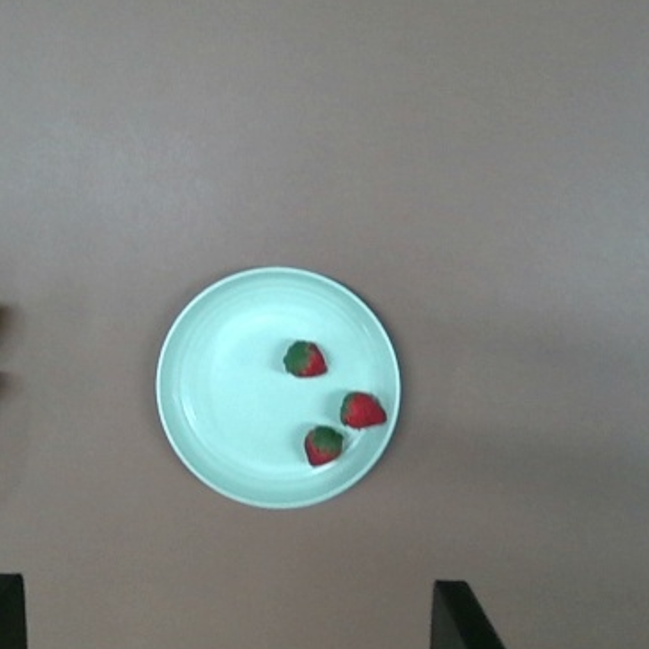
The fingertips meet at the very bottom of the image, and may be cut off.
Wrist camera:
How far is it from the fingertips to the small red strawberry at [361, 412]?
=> Around 16 in
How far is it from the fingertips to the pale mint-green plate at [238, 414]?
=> Around 17 in
